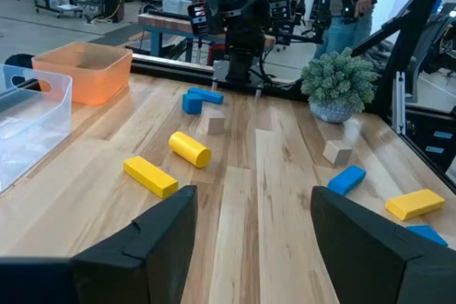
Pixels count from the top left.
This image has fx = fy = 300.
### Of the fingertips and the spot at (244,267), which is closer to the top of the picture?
The fingertips.

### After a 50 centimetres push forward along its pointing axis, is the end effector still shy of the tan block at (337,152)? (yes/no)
No.

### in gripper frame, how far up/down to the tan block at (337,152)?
Down: 11.2 centimetres.

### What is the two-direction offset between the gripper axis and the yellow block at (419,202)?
Right: 24.3 centimetres / down: 14.9 centimetres.

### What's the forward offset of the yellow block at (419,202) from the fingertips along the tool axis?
25.8 centimetres.

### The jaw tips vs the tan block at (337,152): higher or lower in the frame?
Lower.

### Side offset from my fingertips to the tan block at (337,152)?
Right: 15.7 centimetres.

